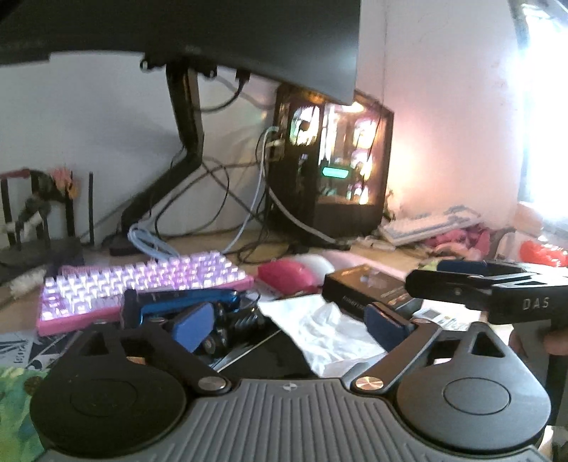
Q1. What's the camera's distance to point <355, 63>?
(1) 77.3 inches
(2) 35.3 inches
(3) 16.1 inches
A1. (3) 16.1 inches

Q2. Is point <108, 131> or point <300, 102> the nearer one?
(1) point <300, 102>
(2) point <108, 131>
A2. (2) point <108, 131>

Q3. What is the distance between point <108, 131> and point <187, 197>, measured point to point?
(1) 10.4 inches
(2) 16.8 inches
A3. (1) 10.4 inches

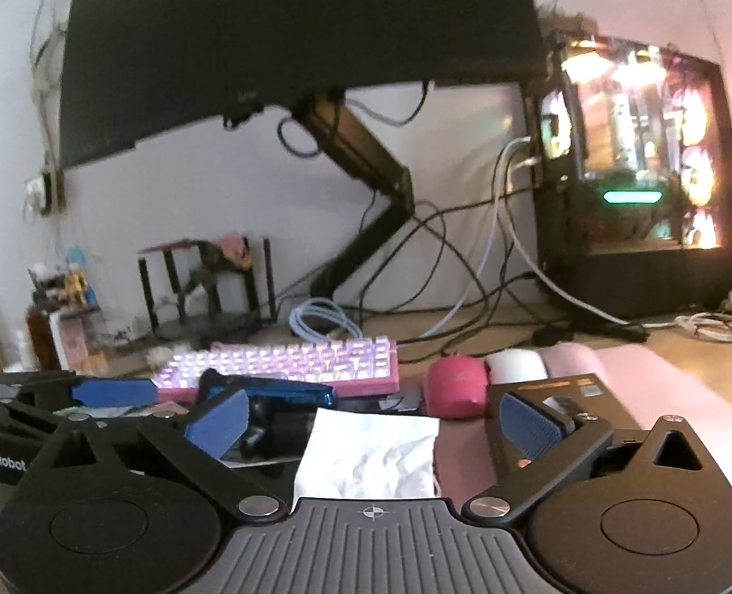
Q4. What's the camera's distance to point <163, 171>?
(1) 25.6 inches
(2) 12.6 inches
(3) 6.2 inches
A4. (1) 25.6 inches

Q5. Is point <445, 148> or point <584, 432> the nearer one?
(1) point <584, 432>
(2) point <445, 148>
A5. (1) point <584, 432>

Q6. What is the distance between point <480, 166> and point <198, 459>, measured point to point?
(1) 25.4 inches
(2) 53.1 inches
A6. (1) 25.4 inches

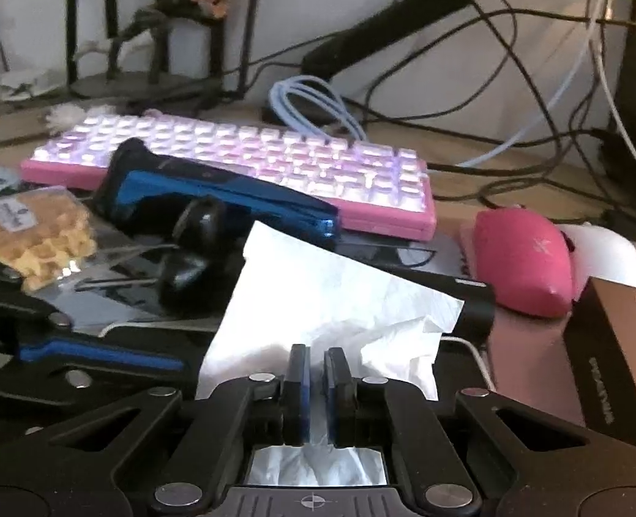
Q7. What's the camera's distance to point <411, 393>?
(1) 1.8 inches
(2) 16.9 inches
(3) 8.1 inches
(4) 3.8 inches
A7. (4) 3.8 inches

Q8. Is point <232, 196> or point <346, 178> the nearer one?
(1) point <232, 196>
(2) point <346, 178>
A8. (1) point <232, 196>

Q9. What is the distance between point <224, 248> and point <232, 196>, measured point to point?
(1) 3.5 inches
(2) 1.1 inches
(3) 2.0 inches
A9. (3) 2.0 inches

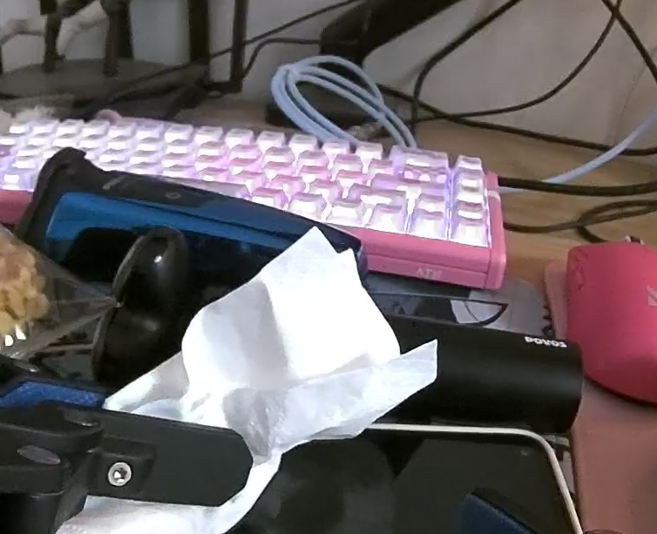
Q10. What's the camera's distance to point <527, 102>?
(1) 3.3 inches
(2) 6.2 inches
(3) 22.4 inches
(4) 11.8 inches
A10. (3) 22.4 inches

Q11. Is point <630, 165> or point <409, 523> the nearer one?
(1) point <630, 165>
(2) point <409, 523>
A11. (2) point <409, 523>

Q12. What is the distance between point <630, 165> and point <152, 308>, measured point to point?
(1) 77.2 inches
(2) 159.5 inches
(3) 18.1 inches
(4) 37.4 inches
A12. (3) 18.1 inches

